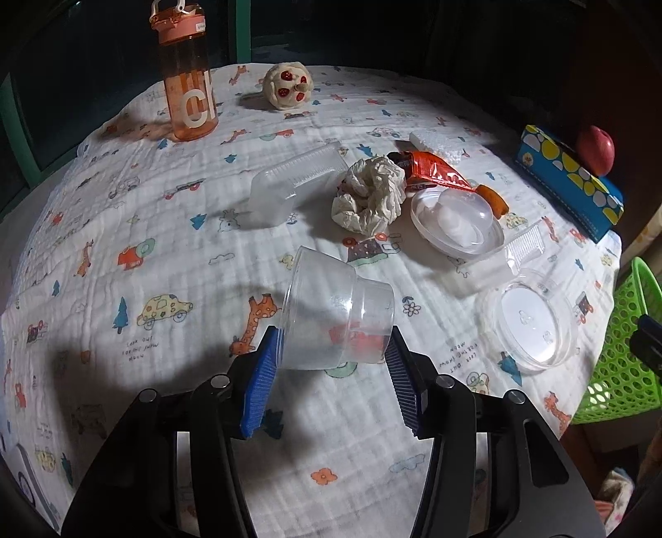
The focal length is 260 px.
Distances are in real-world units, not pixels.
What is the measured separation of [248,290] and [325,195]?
0.108 meters

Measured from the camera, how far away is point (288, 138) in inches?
11.76

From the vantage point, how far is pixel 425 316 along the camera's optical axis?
0.173m

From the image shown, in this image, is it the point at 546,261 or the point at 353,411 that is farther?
the point at 546,261

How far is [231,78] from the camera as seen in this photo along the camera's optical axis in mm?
403

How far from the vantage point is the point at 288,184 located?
0.591 ft

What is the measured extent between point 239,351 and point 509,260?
0.198 m

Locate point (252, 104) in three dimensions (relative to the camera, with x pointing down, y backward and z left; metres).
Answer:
(-0.298, -0.381, 0.147)

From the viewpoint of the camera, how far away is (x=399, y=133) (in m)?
0.339

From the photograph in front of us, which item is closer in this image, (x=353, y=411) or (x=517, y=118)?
(x=353, y=411)

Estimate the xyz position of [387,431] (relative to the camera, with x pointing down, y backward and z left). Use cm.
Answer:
(9.7, -12.6, -3.2)

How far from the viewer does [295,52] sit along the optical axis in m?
0.447

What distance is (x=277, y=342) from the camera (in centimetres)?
10.9

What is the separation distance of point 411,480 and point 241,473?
0.098 m

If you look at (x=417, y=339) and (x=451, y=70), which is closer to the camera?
(x=417, y=339)

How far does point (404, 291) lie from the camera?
7.21 inches

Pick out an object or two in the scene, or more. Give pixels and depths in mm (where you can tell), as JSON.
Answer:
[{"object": "clear tub", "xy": [297, 182]}, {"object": "toy ball", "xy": [287, 85], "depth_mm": 318}, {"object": "clear clamshell", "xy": [455, 224]}, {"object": "blue box", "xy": [567, 178]}, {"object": "apple", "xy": [596, 149]}, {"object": "clear plastic cup", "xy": [331, 306]}]

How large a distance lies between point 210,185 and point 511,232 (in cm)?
33.5
